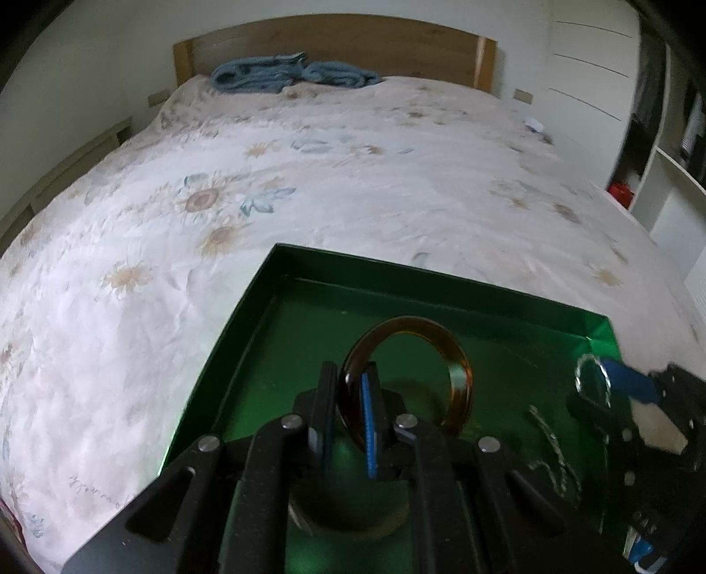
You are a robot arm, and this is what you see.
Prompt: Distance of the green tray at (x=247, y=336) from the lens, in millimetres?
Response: Depth: 166 mm.

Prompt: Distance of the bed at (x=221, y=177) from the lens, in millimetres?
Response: Depth: 353 mm.

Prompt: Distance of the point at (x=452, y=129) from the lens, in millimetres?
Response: Depth: 605 mm.

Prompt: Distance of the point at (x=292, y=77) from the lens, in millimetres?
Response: Depth: 852 mm.

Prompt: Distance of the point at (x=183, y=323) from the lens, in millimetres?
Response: Depth: 180 mm.

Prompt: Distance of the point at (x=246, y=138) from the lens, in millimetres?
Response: Depth: 495 mm.

